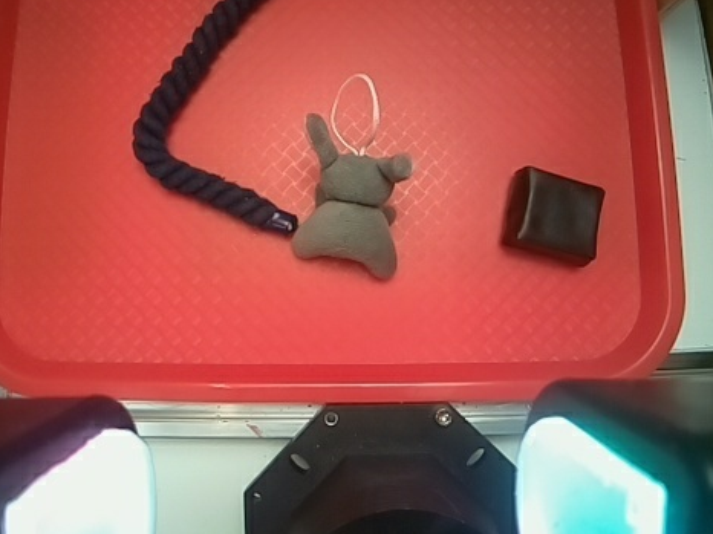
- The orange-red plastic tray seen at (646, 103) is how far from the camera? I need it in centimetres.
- Estimated at 30.5 centimetres.
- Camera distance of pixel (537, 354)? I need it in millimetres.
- Somewhere near 299 millimetres.
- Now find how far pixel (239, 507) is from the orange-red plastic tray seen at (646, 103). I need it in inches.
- Approximately 13.4 inches.
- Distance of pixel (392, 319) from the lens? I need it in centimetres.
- 29.5 centimetres from the camera.
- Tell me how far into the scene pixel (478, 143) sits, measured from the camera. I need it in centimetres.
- Roughly 30.5 centimetres.
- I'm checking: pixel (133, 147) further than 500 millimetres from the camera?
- no
